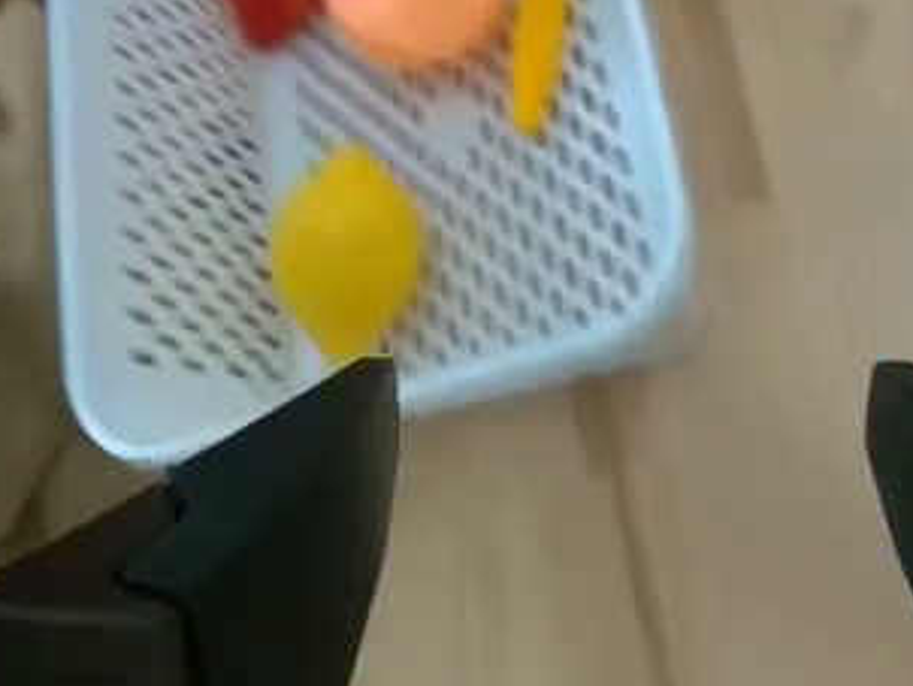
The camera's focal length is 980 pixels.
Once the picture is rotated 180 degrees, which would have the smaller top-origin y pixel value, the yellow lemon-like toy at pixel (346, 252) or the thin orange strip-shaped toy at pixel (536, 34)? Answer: The yellow lemon-like toy
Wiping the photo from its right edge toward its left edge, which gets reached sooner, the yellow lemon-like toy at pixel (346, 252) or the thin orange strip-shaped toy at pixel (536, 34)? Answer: The thin orange strip-shaped toy
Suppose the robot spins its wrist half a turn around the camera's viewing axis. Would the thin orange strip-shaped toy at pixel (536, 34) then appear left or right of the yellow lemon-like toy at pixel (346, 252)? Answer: Left
